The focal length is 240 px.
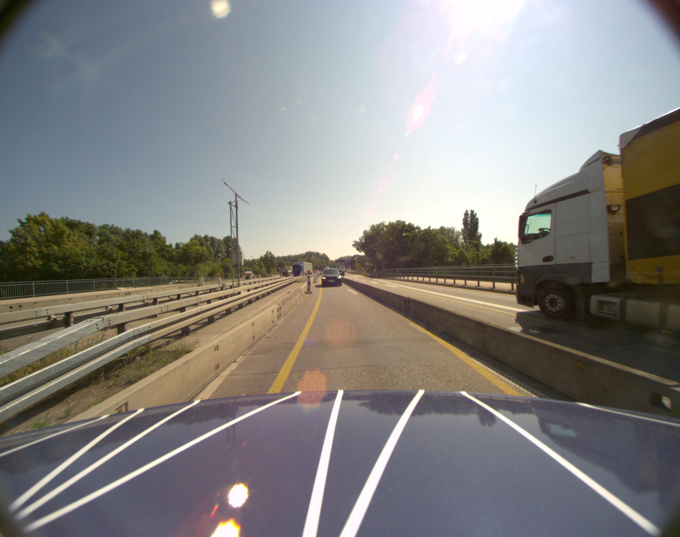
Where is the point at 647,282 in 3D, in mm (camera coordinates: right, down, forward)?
(5424, 194, 4232)

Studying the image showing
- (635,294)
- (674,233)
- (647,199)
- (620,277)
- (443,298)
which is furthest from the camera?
(443,298)

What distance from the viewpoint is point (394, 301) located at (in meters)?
8.81

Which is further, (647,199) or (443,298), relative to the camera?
(443,298)

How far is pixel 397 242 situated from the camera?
41.1m

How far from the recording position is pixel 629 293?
5207 mm

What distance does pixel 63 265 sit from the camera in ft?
91.3

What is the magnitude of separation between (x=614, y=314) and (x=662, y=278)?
3.55ft

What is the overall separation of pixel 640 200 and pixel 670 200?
1.30ft

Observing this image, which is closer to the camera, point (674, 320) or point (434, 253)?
point (674, 320)

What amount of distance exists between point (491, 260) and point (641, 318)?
117ft

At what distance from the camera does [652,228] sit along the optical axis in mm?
4155

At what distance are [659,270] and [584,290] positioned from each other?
4.16 ft

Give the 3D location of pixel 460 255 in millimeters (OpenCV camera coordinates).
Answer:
(17264, -2320, 34594)

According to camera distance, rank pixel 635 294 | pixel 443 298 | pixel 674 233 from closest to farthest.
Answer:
pixel 674 233 < pixel 635 294 < pixel 443 298

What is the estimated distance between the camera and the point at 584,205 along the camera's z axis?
524 centimetres

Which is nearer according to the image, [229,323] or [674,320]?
[674,320]

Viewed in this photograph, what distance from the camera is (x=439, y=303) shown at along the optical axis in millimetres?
9859

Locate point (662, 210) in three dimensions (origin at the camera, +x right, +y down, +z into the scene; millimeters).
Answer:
(5427, -1021, 4031)

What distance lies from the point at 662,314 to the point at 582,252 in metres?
1.70

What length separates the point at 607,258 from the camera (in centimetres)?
486

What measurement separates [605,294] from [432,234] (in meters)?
35.6

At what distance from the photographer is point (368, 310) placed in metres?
8.86
